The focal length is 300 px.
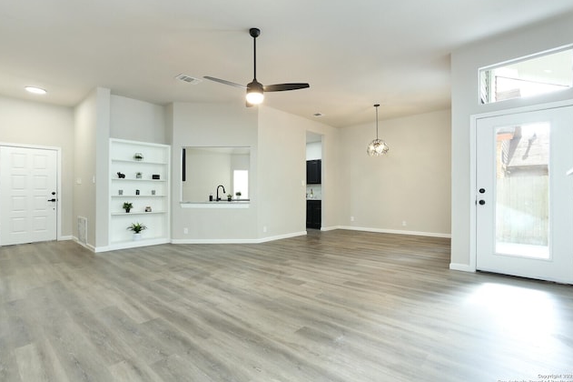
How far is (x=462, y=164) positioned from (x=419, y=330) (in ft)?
8.50

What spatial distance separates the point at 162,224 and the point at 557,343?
20.4 ft

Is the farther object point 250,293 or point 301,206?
point 301,206

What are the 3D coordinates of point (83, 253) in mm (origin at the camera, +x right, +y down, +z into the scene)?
(-3563, 1094, 5236)

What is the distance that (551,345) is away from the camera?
2076 mm

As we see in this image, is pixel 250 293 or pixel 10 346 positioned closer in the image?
pixel 10 346

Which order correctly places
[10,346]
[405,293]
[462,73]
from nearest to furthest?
[10,346] → [405,293] → [462,73]

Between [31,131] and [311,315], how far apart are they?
6933 mm

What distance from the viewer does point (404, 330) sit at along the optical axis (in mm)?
2303

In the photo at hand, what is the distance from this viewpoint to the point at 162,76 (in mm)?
4849

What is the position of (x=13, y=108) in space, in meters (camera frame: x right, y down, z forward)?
(-5.47, -1.64, 5.95)

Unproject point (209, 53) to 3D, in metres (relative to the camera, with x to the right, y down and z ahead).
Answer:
(-1.05, -1.86, 4.04)

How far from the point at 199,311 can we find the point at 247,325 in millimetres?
545

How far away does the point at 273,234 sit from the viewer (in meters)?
6.62

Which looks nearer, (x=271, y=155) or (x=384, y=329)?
(x=384, y=329)

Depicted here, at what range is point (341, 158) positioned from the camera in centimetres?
883

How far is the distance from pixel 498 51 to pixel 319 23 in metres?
2.27

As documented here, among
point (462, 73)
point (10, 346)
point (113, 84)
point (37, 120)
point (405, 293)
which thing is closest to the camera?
point (10, 346)

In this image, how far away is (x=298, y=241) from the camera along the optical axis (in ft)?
21.2

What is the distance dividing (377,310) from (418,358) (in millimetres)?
787

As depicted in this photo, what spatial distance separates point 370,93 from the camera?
226 inches

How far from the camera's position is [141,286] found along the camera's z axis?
11.2 ft

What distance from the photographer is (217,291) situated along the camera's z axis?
10.6ft
